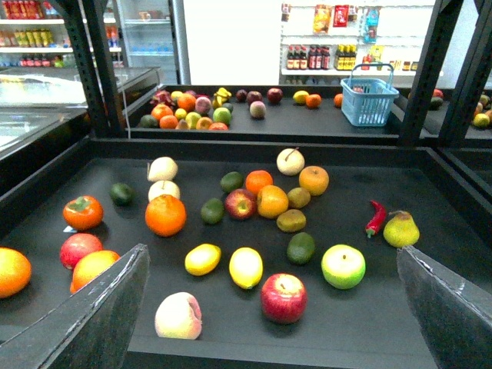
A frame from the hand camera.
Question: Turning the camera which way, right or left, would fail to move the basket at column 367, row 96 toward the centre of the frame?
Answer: Left

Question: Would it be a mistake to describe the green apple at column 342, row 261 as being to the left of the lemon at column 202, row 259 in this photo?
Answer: Yes

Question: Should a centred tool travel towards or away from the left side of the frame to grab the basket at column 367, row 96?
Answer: Away from

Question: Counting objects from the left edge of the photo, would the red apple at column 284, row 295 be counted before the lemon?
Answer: No

